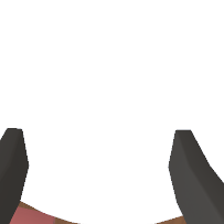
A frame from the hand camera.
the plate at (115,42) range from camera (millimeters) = 185
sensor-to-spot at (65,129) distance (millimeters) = 209
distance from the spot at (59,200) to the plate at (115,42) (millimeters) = 126
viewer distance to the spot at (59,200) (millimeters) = 222
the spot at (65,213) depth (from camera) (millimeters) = 225
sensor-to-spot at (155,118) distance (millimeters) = 203
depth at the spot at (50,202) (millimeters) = 223
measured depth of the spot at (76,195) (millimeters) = 221
